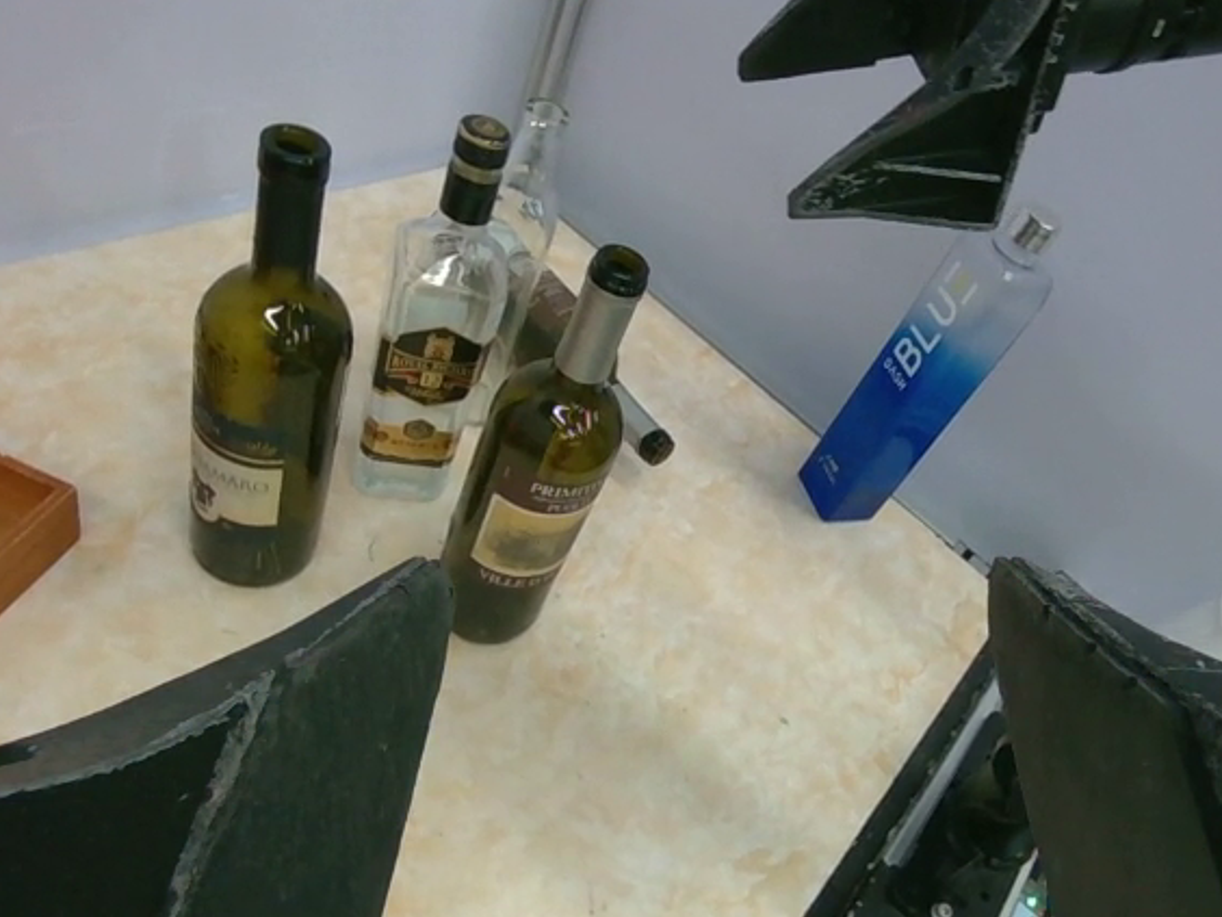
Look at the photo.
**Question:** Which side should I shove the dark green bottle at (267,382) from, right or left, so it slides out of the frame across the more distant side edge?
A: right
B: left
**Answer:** B

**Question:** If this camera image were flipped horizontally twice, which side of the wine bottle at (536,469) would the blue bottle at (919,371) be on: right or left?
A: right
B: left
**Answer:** A

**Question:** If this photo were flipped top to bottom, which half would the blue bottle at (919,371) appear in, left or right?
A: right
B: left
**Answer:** A

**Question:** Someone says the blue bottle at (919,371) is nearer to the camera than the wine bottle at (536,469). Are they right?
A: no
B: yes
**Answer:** A

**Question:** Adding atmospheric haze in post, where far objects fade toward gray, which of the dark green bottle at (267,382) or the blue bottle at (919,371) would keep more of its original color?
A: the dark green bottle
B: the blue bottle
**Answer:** A

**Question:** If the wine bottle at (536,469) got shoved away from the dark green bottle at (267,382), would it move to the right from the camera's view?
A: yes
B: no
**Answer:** A

